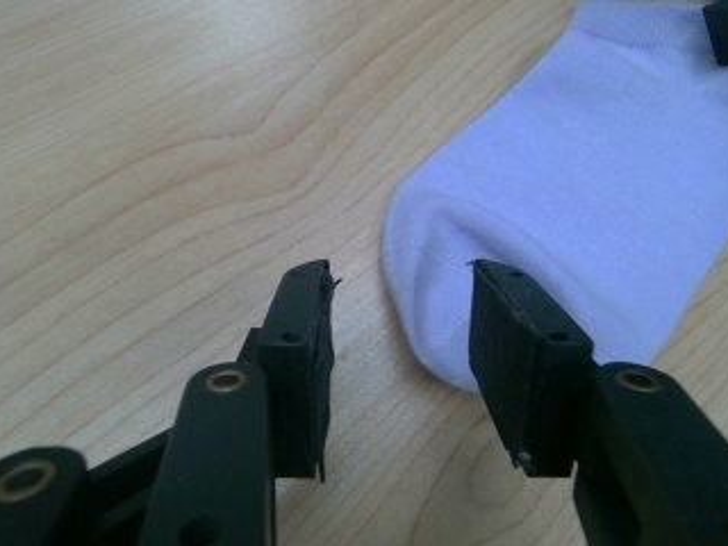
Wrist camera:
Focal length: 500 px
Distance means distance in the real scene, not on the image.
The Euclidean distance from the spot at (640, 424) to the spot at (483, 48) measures 15.3 cm.
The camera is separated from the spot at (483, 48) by 17.8 cm.
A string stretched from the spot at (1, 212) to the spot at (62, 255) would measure 2.4 cm.
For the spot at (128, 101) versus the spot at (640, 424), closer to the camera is the spot at (640, 424).
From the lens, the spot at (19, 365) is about 11.8 cm away.
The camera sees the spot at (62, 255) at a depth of 13.1 cm.
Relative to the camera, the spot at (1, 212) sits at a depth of 13.5 cm.
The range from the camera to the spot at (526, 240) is 14.0 cm.
